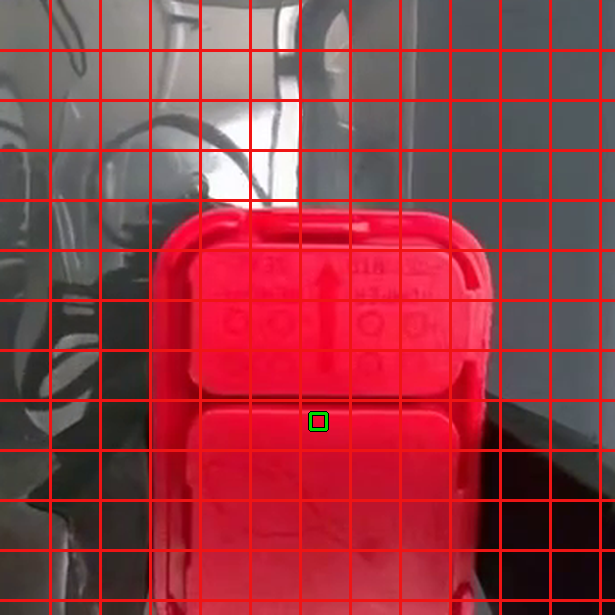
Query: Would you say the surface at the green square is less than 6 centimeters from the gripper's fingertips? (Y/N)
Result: Y
